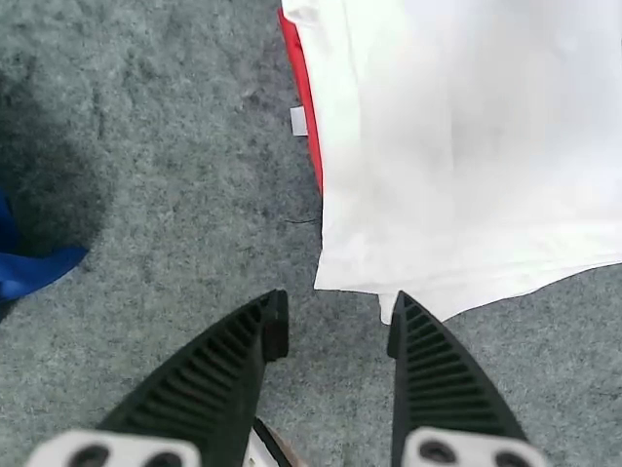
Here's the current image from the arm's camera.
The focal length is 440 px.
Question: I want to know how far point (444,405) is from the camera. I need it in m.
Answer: The depth is 0.087 m.

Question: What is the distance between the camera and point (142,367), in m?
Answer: Roughly 0.263 m.

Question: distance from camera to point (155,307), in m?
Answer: 0.256 m, roughly.

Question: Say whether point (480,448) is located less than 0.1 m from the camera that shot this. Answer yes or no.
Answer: yes

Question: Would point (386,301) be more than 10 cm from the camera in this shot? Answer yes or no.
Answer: yes

